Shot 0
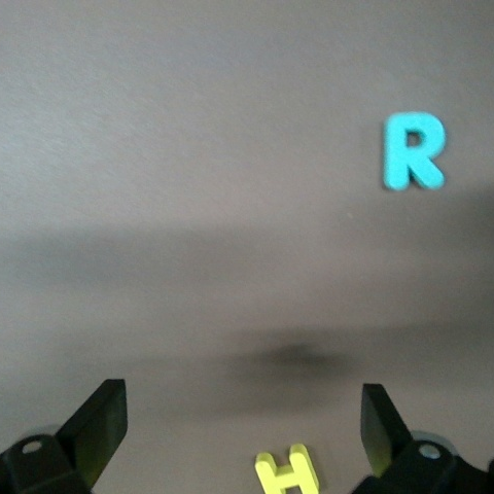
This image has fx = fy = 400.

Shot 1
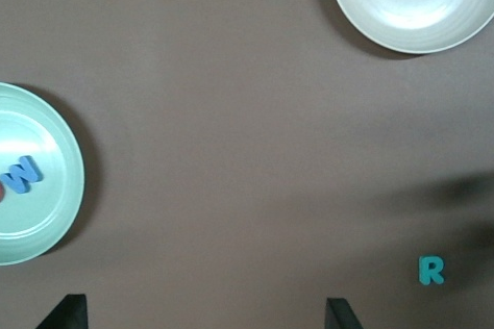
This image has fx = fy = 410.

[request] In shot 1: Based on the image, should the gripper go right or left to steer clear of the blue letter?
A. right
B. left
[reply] B
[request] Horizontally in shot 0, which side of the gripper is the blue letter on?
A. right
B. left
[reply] A
